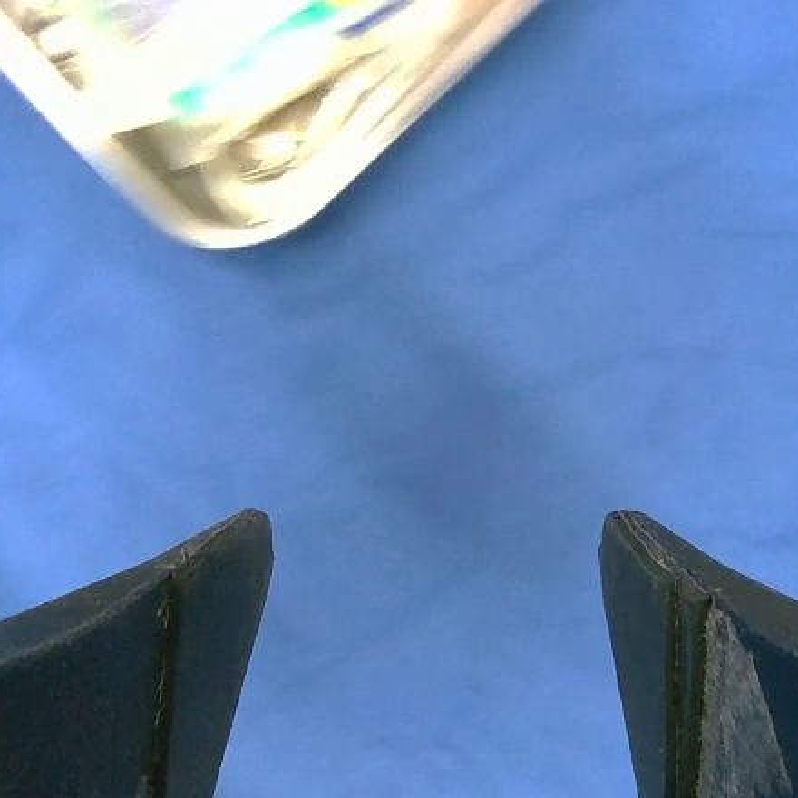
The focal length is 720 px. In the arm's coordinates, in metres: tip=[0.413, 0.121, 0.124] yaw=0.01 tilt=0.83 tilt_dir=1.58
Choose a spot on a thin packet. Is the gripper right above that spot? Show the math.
Thin packet: at (231, 116)
Where the gripper would land: (440, 476)
Gap right in the image ≈ -0.066 m
Gap up in the image ≈ 0.115 m
Image right, in the arm's axes = (cos(yaw), sin(yaw)) = (cos(0.01), sin(0.01)) = (1.000, 0.010)
Image up, in the arm's axes = (-sin(yaw), cos(yaw)) = (-0.010, 1.000)
Move = gap right · image right + gap up · image up = -0.066 · (1.000, 0.010) + 0.115 · (-0.010, 1.000) = (-0.067, 0.114) m
New position = tip + move = (0.413, 0.121) + (-0.067, 0.114) = (0.346, 0.235) m
Length of the move = √((-0.067)² + 0.114²) = 0.132 m
Lined up (within 0.02 m)? 0.132 ≥ 0.02, so no
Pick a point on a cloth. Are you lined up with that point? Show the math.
Cloth: at (702, 267)
Where the gripper would land: (440, 476)
Gap right in the image ≈ 0.093 m
Gap up in the image ≈ 0.073 m
Image right, in the arm's axes = (cos(yaw), sin(yaw)) = (cos(0.01), sin(0.01)) = (1.000, 0.010)
Image up, in the arm's axes = (-sin(yaw), cos(yaw)) = (-0.010, 1.000)
Move = gap right · image right + gap up · image up = 0.093 · (1.000, 0.010) + 0.073 · (-0.010, 1.000) = (0.092, 0.074) m
New position = tip + move = (0.413, 0.121) + (0.092, 0.074) = (0.505, 0.195) m
Length of the move = √(0.092² + 0.074²) = 0.118 m
Lined up (within 0.02 m)? 0.118 ≥ 0.02, so no
